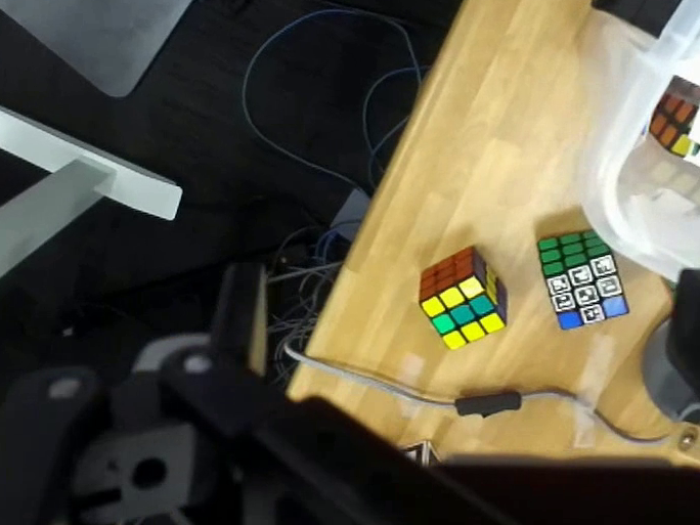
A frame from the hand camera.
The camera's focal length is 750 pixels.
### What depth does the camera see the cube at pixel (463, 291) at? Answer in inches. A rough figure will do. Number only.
24

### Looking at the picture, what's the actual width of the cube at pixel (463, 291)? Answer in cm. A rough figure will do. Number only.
7

